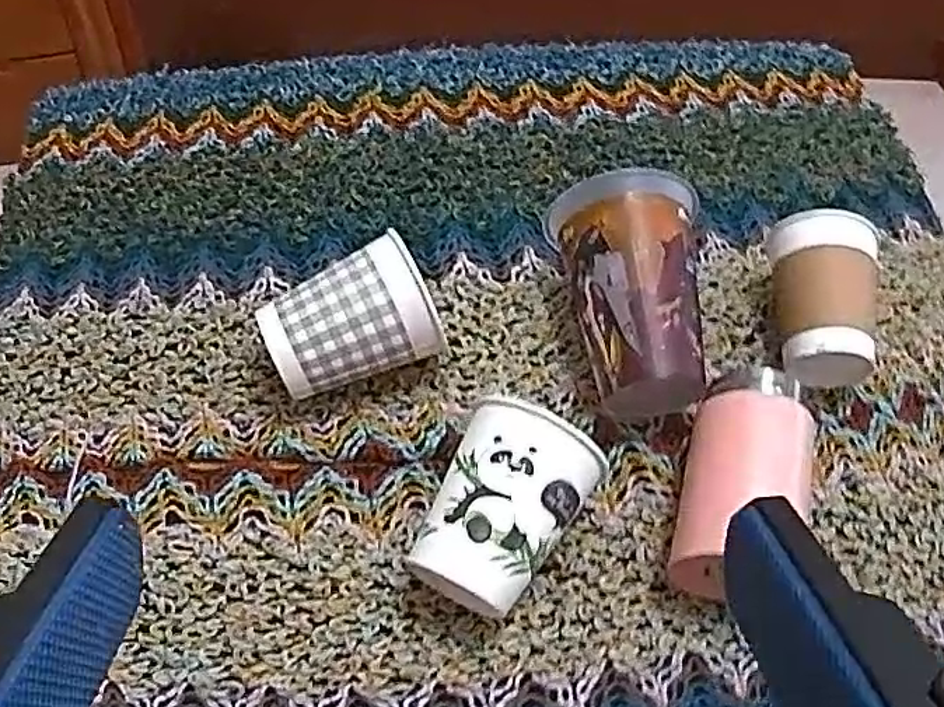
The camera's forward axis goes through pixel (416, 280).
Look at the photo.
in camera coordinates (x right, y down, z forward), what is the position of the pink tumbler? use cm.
(14.7, 9.0, 36.9)
